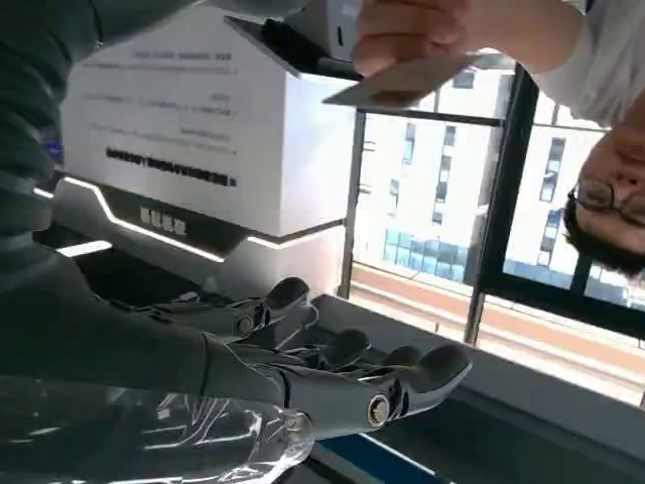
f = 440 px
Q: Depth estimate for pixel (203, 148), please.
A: roughly 3.47 m
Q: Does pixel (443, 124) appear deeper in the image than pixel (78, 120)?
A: no
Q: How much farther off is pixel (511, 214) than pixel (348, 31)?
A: roughly 1.96 m
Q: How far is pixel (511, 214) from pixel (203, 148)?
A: roughly 2.41 m
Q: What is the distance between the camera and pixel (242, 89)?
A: roughly 3.15 m
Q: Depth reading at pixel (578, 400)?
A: roughly 2.68 m
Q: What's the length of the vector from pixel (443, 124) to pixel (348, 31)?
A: roughly 2.48 m
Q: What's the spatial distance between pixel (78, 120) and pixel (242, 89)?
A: roughly 2.04 m
